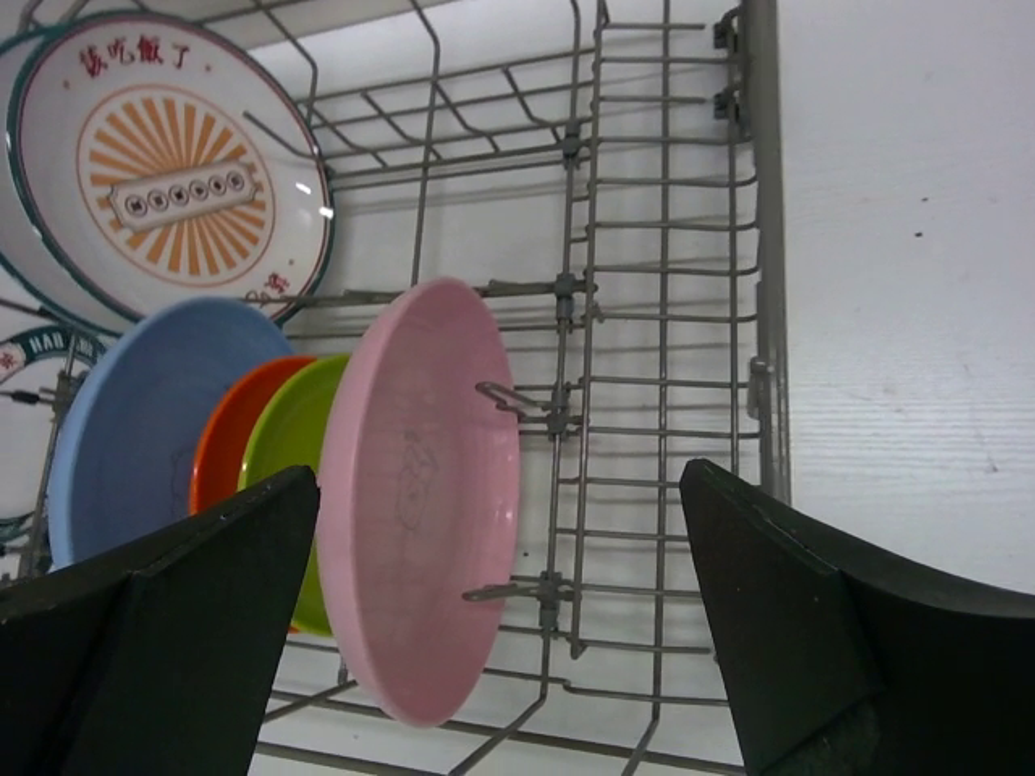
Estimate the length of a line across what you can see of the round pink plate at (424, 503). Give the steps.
Physical span ≈ 17.0 cm
Opposite edges: (411, 723), (425, 283)
Span in the image = √((425 - 411)² + (723 - 283)²) = 440 px
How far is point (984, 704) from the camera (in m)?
0.055
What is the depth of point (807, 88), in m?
0.415
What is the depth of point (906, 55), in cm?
40.1
